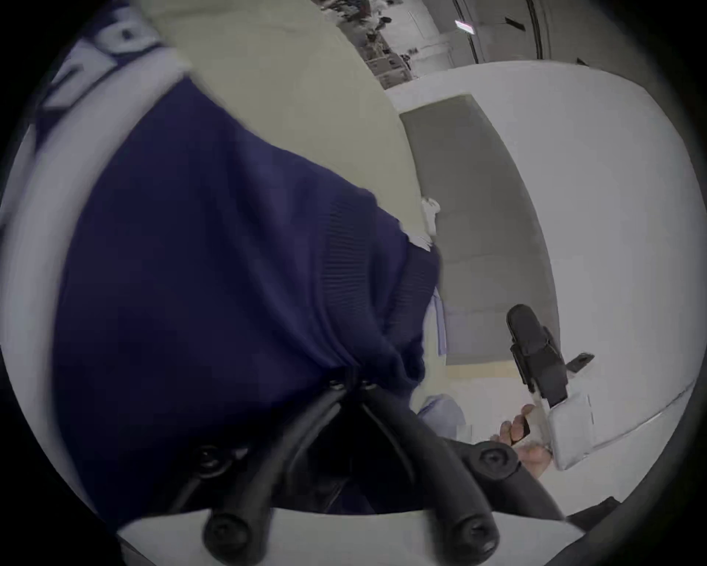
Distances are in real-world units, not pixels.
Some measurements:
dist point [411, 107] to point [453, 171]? 48.4 cm
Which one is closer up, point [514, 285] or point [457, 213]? point [514, 285]
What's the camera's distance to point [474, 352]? 52.0 cm
